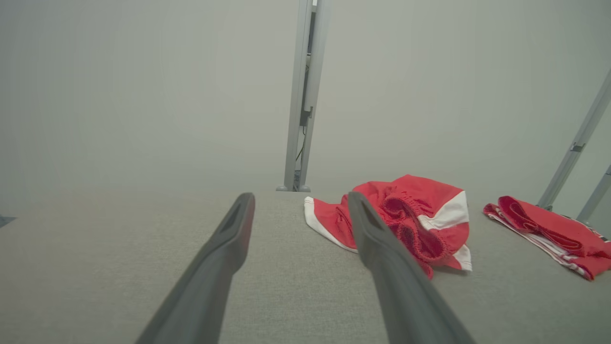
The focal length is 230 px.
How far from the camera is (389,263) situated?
0.071 m

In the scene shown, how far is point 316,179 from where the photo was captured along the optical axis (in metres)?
0.816

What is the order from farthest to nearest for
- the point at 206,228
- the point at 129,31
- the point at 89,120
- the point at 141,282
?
the point at 89,120 > the point at 129,31 > the point at 206,228 > the point at 141,282

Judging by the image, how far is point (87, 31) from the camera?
1.799 ft

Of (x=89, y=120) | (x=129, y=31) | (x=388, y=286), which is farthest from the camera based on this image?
(x=89, y=120)

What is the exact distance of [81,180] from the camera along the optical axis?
70.8 cm

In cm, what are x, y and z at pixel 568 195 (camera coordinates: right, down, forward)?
(104.3, 5.2, 88.5)

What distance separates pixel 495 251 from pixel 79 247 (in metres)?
0.574

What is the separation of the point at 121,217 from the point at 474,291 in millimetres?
482

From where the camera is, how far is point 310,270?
0.277 m

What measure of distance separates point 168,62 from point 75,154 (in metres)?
0.405

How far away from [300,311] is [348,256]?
102mm

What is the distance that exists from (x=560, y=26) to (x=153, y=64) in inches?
46.63

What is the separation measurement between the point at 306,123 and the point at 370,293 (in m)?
0.567

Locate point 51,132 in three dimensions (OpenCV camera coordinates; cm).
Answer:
(-73.4, -14.2, 63.6)

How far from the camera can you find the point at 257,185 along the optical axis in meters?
0.783

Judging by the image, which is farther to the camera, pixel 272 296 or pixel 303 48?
pixel 303 48

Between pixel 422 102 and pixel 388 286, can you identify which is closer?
pixel 388 286

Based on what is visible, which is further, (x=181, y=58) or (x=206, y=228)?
(x=181, y=58)

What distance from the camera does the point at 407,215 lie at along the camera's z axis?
11.55 inches

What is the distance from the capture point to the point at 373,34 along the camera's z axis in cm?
63.9

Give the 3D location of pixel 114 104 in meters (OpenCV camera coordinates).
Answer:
(-0.530, -0.214, 0.629)

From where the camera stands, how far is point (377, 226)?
8.6cm
